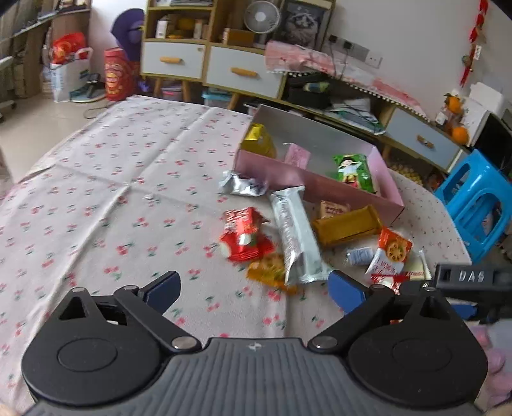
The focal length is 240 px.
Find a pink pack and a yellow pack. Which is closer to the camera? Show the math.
Pink pack: at (298, 155), depth ~ 33.3 cm
Yellow pack: at (258, 141), depth ~ 29.3 cm
Comparison: 29.3 < 33.3
Closer: yellow pack
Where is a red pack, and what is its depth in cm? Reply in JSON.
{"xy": [243, 235], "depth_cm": 21.3}
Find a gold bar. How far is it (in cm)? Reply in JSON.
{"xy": [349, 226], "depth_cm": 25.8}
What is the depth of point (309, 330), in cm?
19.1
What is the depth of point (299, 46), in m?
0.909
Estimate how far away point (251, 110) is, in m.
1.103
